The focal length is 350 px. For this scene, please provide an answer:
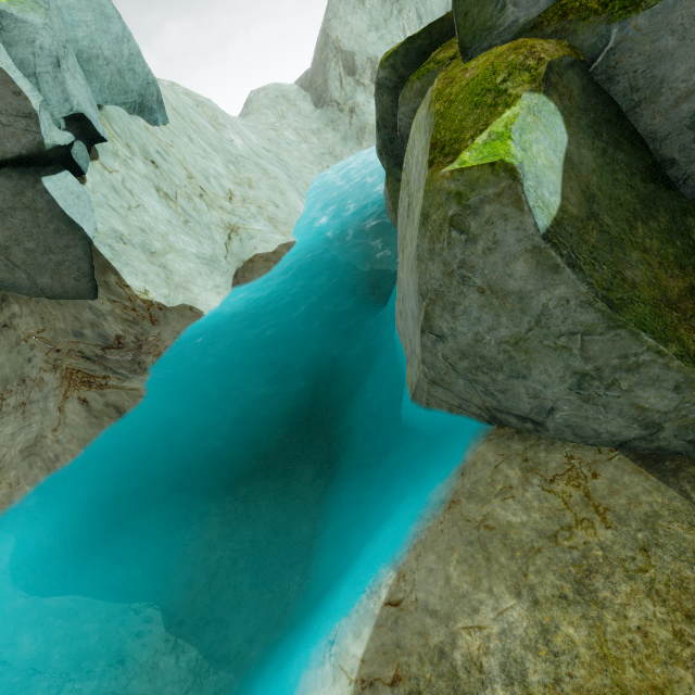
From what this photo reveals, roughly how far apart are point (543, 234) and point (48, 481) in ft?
51.1

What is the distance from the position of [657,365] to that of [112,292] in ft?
59.5

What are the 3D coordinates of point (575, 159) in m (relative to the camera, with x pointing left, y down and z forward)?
(-3.10, -2.57, 4.73)

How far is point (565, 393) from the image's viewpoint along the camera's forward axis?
220 inches

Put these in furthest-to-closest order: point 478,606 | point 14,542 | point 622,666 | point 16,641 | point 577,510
1. point 14,542
2. point 16,641
3. point 577,510
4. point 478,606
5. point 622,666

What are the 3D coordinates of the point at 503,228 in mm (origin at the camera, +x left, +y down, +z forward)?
(-2104, -1605, 4691)

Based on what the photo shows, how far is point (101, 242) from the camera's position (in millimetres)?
15422

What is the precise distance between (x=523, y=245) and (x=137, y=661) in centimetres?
1488

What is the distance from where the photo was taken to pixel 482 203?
4629 millimetres

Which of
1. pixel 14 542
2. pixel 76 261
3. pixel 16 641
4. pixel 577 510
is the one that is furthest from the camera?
pixel 76 261

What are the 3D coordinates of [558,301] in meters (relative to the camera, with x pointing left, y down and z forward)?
(-3.01, -0.66, 4.95)

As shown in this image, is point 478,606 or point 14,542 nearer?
point 478,606

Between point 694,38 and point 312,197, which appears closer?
point 694,38

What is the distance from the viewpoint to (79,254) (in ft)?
46.1

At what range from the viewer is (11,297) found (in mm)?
13250

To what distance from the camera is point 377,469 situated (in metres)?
10.7

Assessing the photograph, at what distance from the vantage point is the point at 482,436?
7246 mm

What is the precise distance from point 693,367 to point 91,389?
15934 mm

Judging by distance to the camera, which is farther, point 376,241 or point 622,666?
point 376,241

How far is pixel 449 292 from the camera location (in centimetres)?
565

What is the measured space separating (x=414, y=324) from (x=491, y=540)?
407cm

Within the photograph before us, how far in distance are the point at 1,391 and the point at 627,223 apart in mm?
18572

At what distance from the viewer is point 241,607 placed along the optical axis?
11.4m
